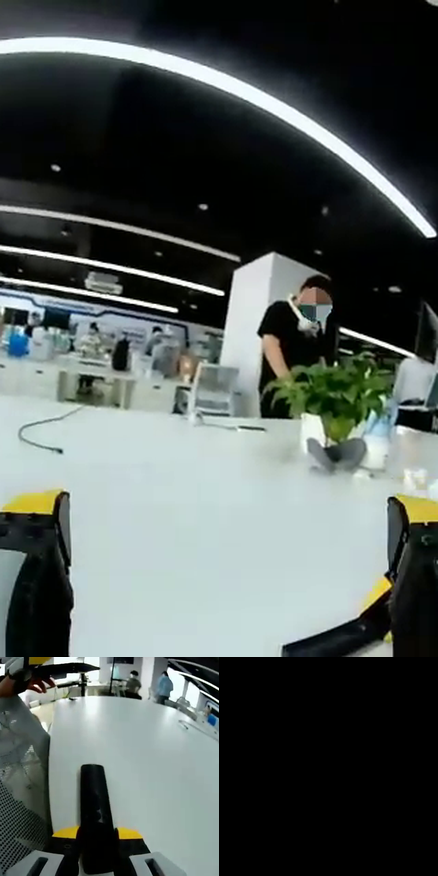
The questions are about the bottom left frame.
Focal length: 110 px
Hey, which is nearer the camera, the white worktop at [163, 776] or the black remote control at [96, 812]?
black remote control
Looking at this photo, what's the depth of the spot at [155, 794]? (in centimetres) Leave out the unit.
16.0
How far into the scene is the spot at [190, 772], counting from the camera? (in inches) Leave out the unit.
8.4
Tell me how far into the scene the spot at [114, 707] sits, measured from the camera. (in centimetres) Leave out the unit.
44.5
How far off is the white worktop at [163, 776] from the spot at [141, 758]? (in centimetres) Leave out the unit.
5.8
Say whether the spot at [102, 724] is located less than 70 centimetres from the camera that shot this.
yes
